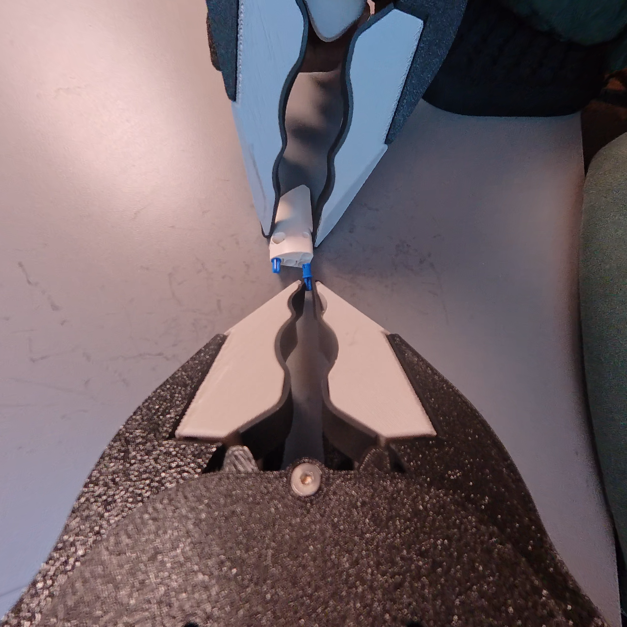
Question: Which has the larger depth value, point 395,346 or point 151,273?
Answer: As for point 395,346 and point 151,273, the farther away is point 151,273.

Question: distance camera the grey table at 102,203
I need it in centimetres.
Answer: Measured from the camera, the grey table at 102,203 is 15.1cm away.

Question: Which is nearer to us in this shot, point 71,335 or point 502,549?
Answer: In this photo, of point 71,335 and point 502,549, the one closer to the camera is point 502,549.

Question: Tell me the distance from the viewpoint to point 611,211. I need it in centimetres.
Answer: From where the picture was taken, point 611,211 is about 17.3cm away.

